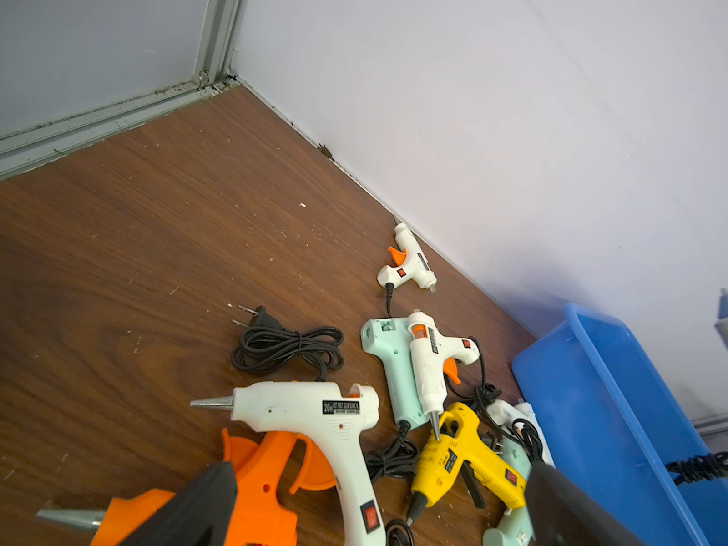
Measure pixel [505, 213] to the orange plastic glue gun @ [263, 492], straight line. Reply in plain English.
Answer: A string stretched from pixel [505, 213] to the orange plastic glue gun @ [263, 492] would measure 505 millimetres.
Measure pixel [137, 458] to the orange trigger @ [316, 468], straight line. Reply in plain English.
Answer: A string stretched from pixel [137, 458] to the orange trigger @ [316, 468] would measure 107 millimetres.
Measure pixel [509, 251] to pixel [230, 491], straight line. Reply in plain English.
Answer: A string stretched from pixel [509, 251] to pixel [230, 491] would measure 571 millimetres.
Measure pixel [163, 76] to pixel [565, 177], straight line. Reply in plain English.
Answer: A string stretched from pixel [163, 76] to pixel [565, 177] would measure 578 millimetres.
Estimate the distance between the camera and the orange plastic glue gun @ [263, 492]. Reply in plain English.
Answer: The orange plastic glue gun @ [263, 492] is at a depth of 187 millimetres.
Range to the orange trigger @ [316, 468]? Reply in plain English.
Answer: From the lens, the orange trigger @ [316, 468] is about 201 millimetres away.
